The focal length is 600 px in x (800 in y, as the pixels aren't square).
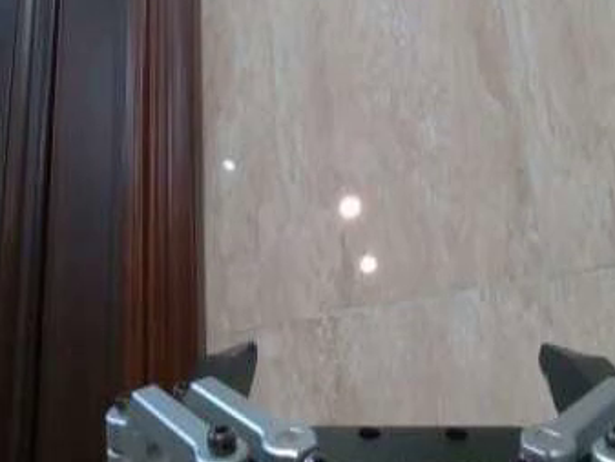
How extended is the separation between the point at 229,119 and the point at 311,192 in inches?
3.27

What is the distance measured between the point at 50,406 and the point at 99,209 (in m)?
0.136

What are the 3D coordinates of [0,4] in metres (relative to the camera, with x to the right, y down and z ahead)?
(-0.314, -0.176, 0.628)

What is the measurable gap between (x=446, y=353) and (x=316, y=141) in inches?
6.17

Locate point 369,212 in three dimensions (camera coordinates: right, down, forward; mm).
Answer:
(48, -11, 447)

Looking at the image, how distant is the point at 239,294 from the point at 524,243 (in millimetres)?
212

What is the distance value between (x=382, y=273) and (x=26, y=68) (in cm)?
40.5

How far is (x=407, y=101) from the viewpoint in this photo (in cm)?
45.9

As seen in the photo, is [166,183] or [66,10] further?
[66,10]

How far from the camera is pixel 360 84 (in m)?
0.469

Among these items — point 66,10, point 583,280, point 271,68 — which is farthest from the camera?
point 66,10

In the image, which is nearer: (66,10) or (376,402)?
(376,402)

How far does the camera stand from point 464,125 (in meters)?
0.447

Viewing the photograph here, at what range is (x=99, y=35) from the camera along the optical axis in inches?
23.91

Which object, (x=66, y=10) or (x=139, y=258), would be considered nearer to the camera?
(x=139, y=258)

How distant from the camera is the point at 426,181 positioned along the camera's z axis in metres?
0.444

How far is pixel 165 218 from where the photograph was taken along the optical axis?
1.461 ft

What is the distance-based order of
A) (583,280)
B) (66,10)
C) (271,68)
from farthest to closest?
(66,10) > (271,68) > (583,280)

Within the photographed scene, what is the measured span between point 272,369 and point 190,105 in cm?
16.4

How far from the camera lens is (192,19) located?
0.477 meters

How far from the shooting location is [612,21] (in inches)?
17.41

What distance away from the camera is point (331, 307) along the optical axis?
1.436 feet

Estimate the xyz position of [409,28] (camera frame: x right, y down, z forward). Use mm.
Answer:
(84, -126, 472)
